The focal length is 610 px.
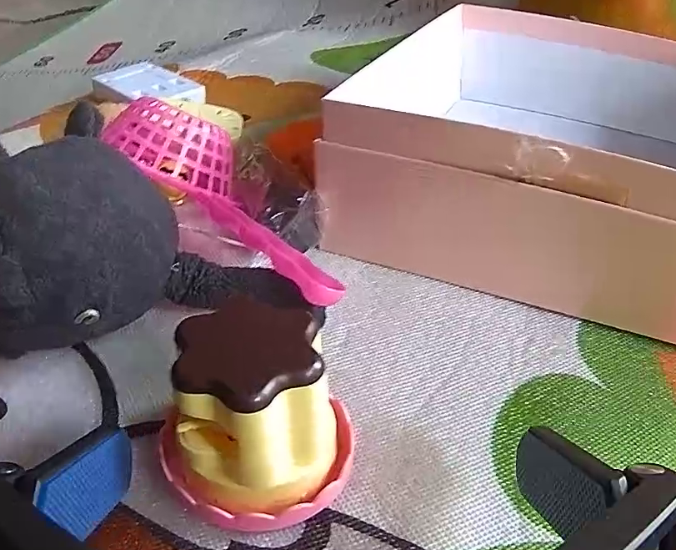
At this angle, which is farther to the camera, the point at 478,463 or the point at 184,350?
the point at 478,463

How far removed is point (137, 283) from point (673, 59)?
0.322m

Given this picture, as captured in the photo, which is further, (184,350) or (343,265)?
(343,265)

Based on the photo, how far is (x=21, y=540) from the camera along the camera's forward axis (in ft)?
0.215

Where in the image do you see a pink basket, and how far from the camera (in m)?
(172, 146), 0.246 m

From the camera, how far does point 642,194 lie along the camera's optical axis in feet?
0.619

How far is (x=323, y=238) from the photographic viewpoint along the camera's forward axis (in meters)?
0.261

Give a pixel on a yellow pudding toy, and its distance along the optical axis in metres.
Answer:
(255, 430), 0.138 metres

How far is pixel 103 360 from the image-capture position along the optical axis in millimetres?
206

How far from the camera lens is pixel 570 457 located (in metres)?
0.104

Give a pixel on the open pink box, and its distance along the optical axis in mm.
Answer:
[563, 254], 214 mm

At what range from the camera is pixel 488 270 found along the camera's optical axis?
23.2 centimetres

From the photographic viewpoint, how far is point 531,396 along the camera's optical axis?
196 millimetres

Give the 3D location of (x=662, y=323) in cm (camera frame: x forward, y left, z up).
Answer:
(20.9, -12.1, -1.8)

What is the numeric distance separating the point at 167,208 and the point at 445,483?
127 millimetres

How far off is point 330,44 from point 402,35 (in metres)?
0.069

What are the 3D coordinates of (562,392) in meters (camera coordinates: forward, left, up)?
(0.197, -0.075, -0.039)

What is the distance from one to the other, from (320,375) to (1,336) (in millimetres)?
112

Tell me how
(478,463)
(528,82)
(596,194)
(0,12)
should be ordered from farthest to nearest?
(0,12), (528,82), (596,194), (478,463)

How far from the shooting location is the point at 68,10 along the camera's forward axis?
118.2 centimetres
